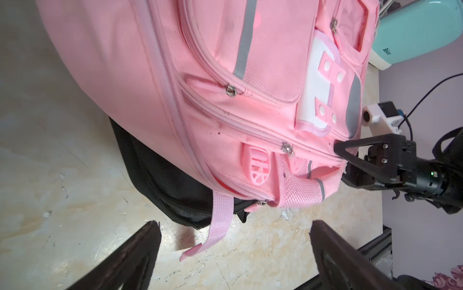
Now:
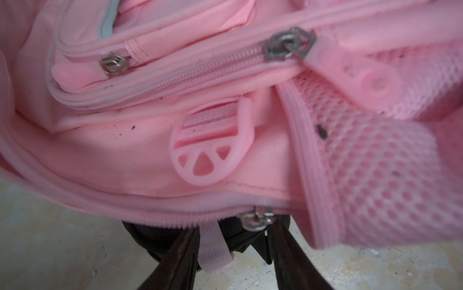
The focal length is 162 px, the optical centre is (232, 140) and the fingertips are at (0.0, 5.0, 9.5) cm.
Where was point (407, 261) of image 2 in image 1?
[298, 223]
